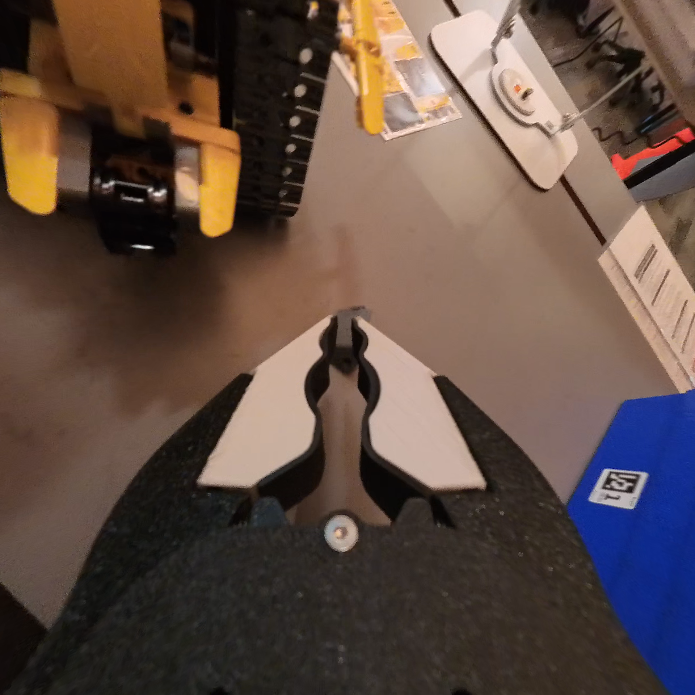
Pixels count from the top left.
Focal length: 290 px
Operator: The point at (532, 286) — depth in metres? Leave out the unit.
Robot: 0.305
Operator: Of the two, the table at (432, 233) and the point at (366, 339), which one is farther back?
Robot: table at (432, 233)
Operator: Estimate depth: the point at (693, 566). Report lengths in metres. Leave out the unit.
Robot: 0.166
Operator: Please tell me whether the point at (670, 631) or the point at (16, 47) is farther from the camera.
Robot: point at (670, 631)
Operator: Quick one: how much further out is the point at (530, 213) than the point at (76, 72) in metres? Leave out the unit.
Robot: 0.249
Operator: how far is it the point at (16, 47) to the table at (432, 233)
Report lengths in metres. Leave out the unit.
Robot: 0.248
